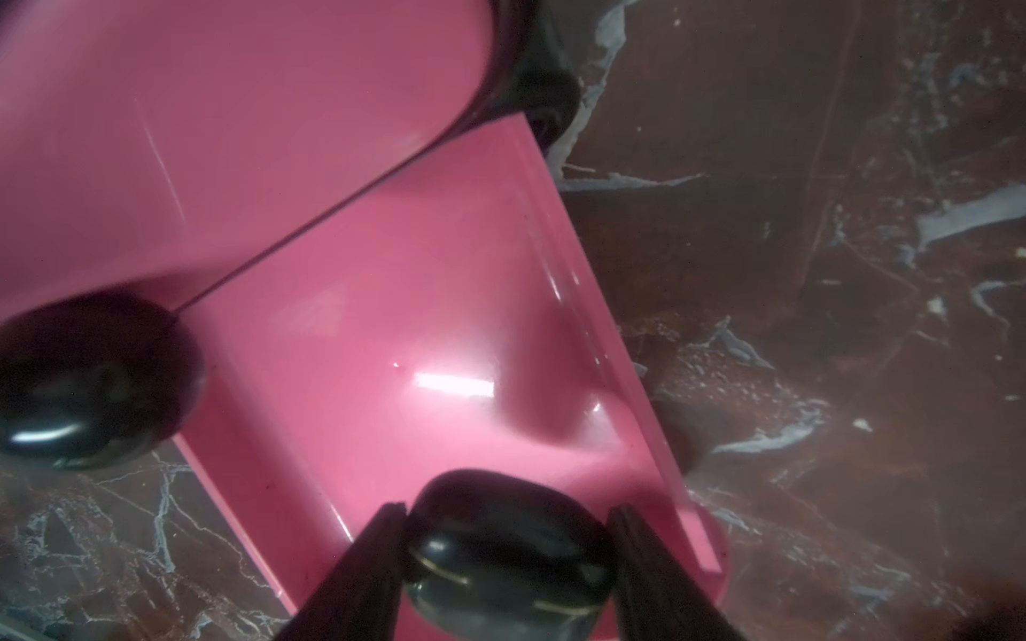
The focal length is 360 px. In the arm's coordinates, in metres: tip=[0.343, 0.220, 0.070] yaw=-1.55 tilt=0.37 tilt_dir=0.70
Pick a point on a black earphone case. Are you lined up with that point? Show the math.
Black earphone case: pixel (505, 561)
Going straight down, the gripper lands at: (505, 521)
Error right in the image: about 0.003 m
Error up in the image: about 0.001 m
Image right, in the arm's axes = (cos(yaw), sin(yaw)) = (cos(-1.55), sin(-1.55)) = (0.021, -1.000)
Image up, in the arm's axes = (-sin(yaw), cos(yaw)) = (1.000, 0.021)
Move = error right * image right + error up * image up = 0.003 * (0.021, -1.000) + 0.001 * (1.000, 0.021) = (0.001, -0.003) m
Goal = tip + move = (0.343, 0.220) + (0.001, -0.003) = (0.344, 0.217) m
Distance to move = sqrt(0.001^2 + (-0.003)^2) = 0.003 m
Lined up (within 0.02 m)? 0.003 < 0.02, so yes
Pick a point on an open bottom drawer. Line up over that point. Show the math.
Open bottom drawer: pixel (388, 344)
Going straight down, the gripper lands at: (505, 521)
Error right in the image: about -0.060 m
Error up in the image: about 0.029 m
Image right, in the arm's axes = (cos(yaw), sin(yaw)) = (cos(-1.55), sin(-1.55)) = (0.021, -1.000)
Image up, in the arm's axes = (-sin(yaw), cos(yaw)) = (1.000, 0.021)
Move = error right * image right + error up * image up = -0.060 * (0.021, -1.000) + 0.029 * (1.000, 0.021) = (0.028, 0.061) m
Goal = tip + move = (0.343, 0.220) + (0.028, 0.061) = (0.371, 0.281) m
Distance to move = sqrt(0.028^2 + 0.061^2) = 0.067 m
Already lined up (within 0.02 m)? 0.067 >= 0.02, so no
